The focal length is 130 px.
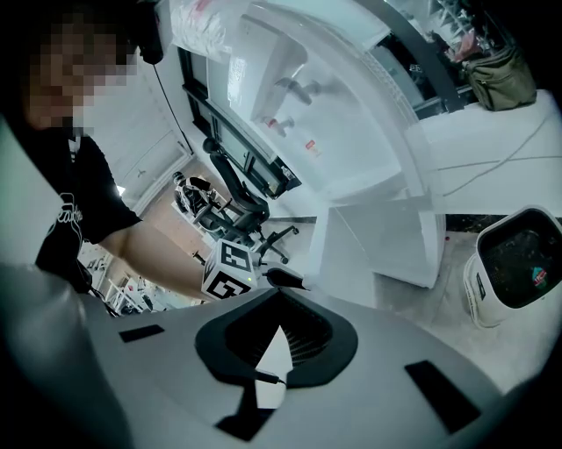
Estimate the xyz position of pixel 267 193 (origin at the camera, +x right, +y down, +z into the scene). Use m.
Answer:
(-0.170, -0.365, 1.689)

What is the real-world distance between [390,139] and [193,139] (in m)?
3.14

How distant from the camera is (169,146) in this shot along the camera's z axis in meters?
2.34

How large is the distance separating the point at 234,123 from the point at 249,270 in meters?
1.91

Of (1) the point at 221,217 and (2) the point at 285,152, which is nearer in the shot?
(2) the point at 285,152

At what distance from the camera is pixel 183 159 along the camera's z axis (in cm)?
273.6

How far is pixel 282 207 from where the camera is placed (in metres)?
1.63

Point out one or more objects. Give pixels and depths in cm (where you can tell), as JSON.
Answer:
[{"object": "dispenser", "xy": [352, 131], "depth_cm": 19.6}, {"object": "open door", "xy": [356, 245]}]

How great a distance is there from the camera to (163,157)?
237.2 cm

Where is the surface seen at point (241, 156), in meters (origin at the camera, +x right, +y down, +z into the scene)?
(-0.674, -1.114, 2.090)

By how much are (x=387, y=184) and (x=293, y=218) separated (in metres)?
1.44

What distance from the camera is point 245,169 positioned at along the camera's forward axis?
7.690ft

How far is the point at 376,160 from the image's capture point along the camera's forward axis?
20.9 centimetres

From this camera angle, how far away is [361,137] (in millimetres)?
193

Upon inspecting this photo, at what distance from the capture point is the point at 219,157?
96.9 cm

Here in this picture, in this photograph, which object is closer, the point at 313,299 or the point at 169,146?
the point at 313,299

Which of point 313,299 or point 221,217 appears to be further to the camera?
point 221,217

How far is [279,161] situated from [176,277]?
1666 millimetres
